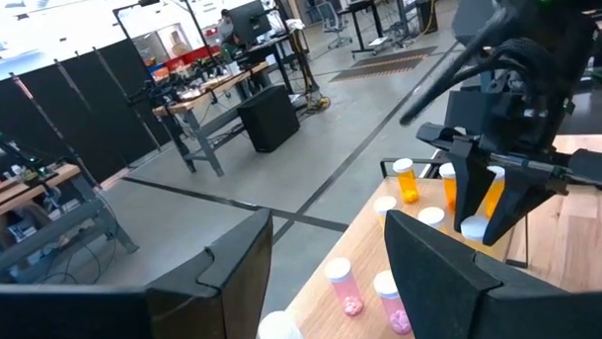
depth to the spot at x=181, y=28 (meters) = 4.36
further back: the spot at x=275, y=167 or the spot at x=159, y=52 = spot at x=159, y=52
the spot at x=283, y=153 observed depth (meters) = 3.38
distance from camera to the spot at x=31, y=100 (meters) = 3.70
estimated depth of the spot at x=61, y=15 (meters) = 4.06
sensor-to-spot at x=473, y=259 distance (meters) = 0.07
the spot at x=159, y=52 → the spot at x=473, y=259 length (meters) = 4.84
